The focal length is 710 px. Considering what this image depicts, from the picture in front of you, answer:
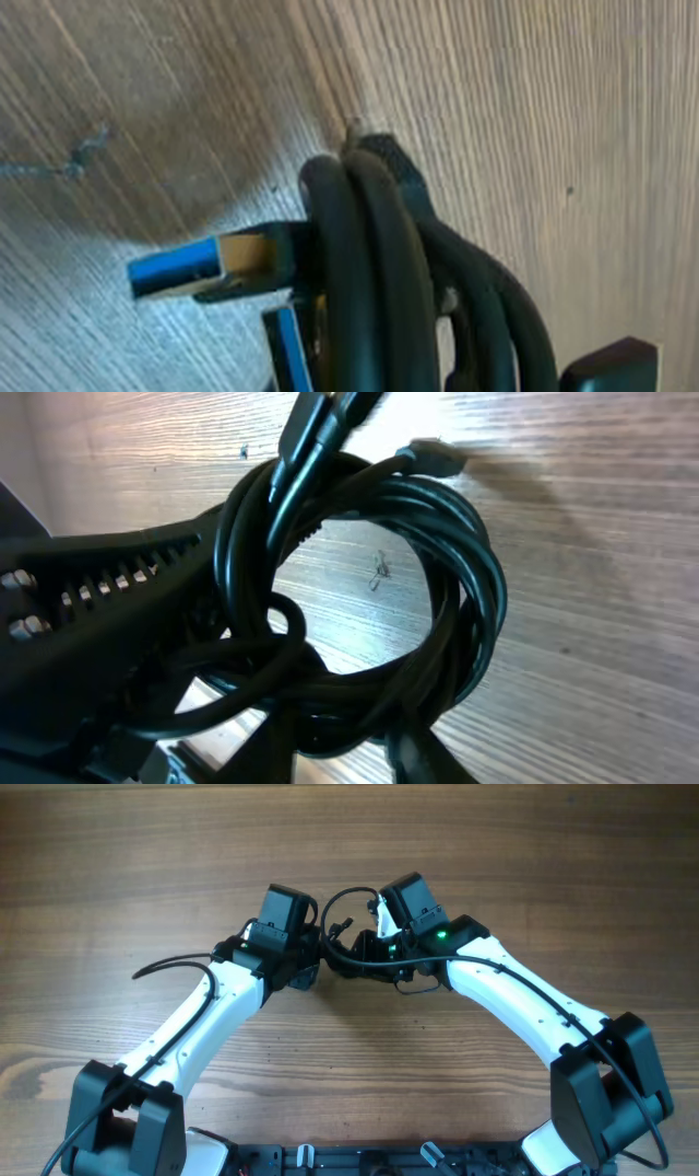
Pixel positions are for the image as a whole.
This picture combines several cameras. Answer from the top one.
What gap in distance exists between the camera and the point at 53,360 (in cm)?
18.8

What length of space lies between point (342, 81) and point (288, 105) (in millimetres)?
16

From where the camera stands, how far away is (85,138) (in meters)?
0.159

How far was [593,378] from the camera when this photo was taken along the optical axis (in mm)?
119

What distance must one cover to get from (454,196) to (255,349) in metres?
0.078

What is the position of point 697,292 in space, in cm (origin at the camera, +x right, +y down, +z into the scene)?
(17.4, 4.8, 34.7)

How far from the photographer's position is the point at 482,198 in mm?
232

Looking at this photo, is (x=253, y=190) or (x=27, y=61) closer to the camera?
(x=27, y=61)

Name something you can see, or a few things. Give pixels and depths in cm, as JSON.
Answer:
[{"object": "coil", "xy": [382, 338], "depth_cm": 8.0}]

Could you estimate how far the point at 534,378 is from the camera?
10.8 cm

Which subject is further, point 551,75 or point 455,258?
point 551,75

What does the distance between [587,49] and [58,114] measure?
154mm

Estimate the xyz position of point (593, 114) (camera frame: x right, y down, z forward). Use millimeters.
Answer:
(83, -28, 235)

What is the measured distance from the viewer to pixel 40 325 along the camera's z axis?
0.593ft

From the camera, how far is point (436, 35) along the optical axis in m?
0.188

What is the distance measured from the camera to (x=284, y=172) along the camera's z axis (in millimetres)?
190

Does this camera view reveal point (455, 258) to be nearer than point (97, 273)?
Yes

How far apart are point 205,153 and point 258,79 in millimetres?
23
